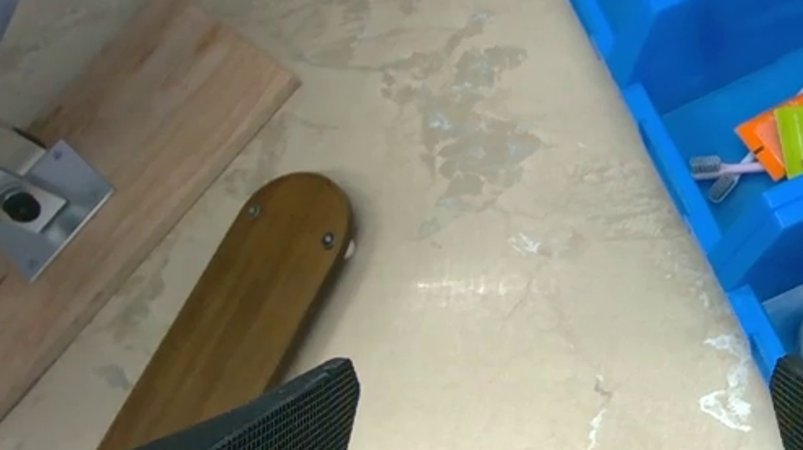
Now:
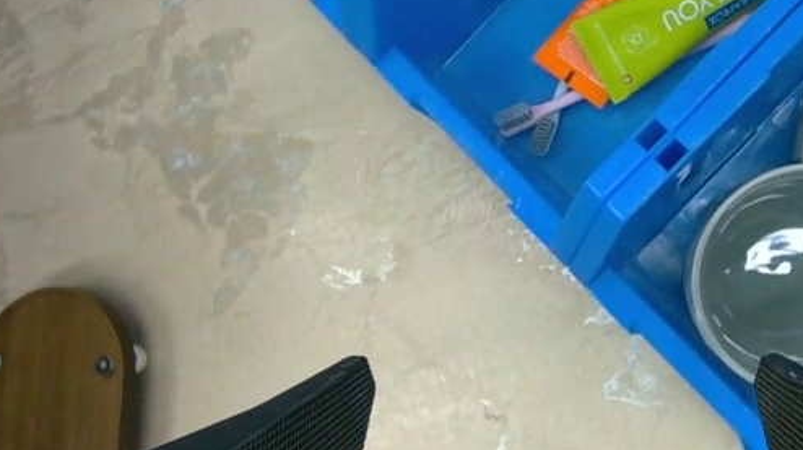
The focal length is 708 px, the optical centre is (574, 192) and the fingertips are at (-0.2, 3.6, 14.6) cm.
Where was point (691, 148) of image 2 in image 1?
out of view
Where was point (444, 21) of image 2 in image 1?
[681, 81]
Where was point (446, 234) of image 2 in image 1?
[617, 238]
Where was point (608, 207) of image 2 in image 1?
[775, 216]
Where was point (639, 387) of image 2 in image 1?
[732, 409]
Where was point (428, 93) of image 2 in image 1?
[653, 122]
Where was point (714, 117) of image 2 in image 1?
out of view
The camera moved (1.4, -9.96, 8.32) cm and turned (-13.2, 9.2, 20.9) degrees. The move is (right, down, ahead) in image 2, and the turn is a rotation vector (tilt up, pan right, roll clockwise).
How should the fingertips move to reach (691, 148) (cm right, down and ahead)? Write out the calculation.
Match in image 1: out of view, so can't triangulate
Depth by eye ~ 26.2 cm
Right of the camera = (x - centre x) * depth / focal length = (691 - 574) * 26.2 / 708 = 4.3 cm
Down from the camera = (y - centre y) * depth / focal length = (148 - 192) * 26.2 / 708 = -1.6 cm
Offset = (right, down, depth) - fingertips = (4.3, -1.6, 26.2) - (-0.2, 3.6, 14.6) = (4.5, -5.2, 11.6) cm
Would closing now pinch that exact spot? no
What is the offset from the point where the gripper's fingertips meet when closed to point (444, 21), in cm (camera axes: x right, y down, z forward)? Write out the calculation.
Match in image 1: (681, 81)
Lens distortion: small
Without the rotation = (681, 81) rotated by (13.2, -9.2, -20.9) degrees = (492, -104)
Parallax in y = -104 - 21 = -125 px
Pixels from centre = -104 - 192 = -296 px
Depth = (focal length * move down - pixels from centre * move ahead) / parallax = (708 * (-9.96) - (-296) * 8.32) / (-125) = (-7051.68 - (-2462.72)) / (-125) = -4588.96 / (-125) = 36.7 cm
Right of the camera = (x - centre x) * depth / focal length = (444 - 574) * 36.7 / 708 = -6.7 cm
Down from the camera = (y - centre y) * depth / focal length = (21 - 192) * 36.7 / 708 = -8.9 cm
Offset = (right, down, depth) - fingertips = (-6.7, -8.9, 36.7) - (-0.2, 3.6, 14.6) = (-6.5, -12.5, 22.1) cm
Would closing now pinch that exact spot? no
